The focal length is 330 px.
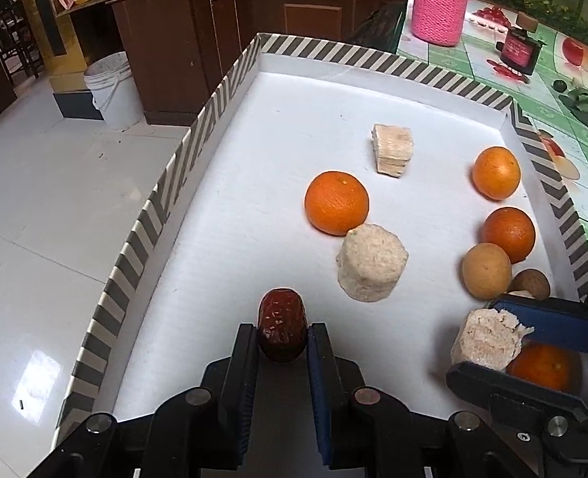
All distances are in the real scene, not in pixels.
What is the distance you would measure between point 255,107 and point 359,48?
9.5 centimetres

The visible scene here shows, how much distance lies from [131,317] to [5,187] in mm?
2034

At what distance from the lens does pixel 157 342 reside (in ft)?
0.395

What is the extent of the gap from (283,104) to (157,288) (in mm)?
155

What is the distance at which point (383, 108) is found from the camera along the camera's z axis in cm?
23.0

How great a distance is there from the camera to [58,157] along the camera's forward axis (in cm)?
143.6

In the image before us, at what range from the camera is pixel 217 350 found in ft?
0.401

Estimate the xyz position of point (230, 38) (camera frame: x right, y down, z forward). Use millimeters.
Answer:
(-257, -840, 1180)

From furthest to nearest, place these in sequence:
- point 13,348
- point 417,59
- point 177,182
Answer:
point 13,348, point 417,59, point 177,182

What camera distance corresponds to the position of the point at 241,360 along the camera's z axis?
0.307 ft

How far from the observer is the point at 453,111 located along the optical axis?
0.236m

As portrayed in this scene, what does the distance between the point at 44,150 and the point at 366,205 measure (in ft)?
6.866

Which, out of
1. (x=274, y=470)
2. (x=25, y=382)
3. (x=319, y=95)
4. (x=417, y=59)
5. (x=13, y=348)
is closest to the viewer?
(x=274, y=470)

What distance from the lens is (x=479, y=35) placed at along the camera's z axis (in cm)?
42.4

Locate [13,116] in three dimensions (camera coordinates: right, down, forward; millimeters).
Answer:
(-2396, -1084, 1916)

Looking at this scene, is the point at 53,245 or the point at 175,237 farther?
the point at 53,245

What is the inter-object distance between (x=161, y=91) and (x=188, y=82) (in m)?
0.167

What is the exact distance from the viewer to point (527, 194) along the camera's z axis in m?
0.194

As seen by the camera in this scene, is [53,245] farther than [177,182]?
Yes

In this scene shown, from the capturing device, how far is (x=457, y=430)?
0.062 meters

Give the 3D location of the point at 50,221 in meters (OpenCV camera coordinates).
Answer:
(-1.066, -0.085, 1.159)

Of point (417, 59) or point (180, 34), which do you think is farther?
point (180, 34)

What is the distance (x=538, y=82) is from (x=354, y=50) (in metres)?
0.343
